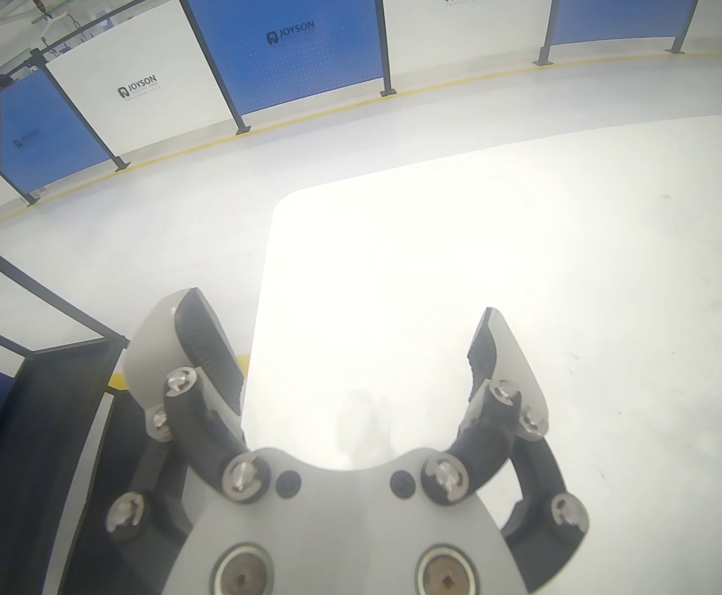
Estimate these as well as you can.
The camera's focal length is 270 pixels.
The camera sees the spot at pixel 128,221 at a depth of 200 cm.
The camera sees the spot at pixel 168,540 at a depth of 6 cm.
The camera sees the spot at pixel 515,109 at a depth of 195 cm.
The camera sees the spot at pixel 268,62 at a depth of 230 cm.
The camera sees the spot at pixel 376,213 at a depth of 38 cm.
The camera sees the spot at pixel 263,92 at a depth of 248 cm.
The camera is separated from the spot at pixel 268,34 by 213 cm.
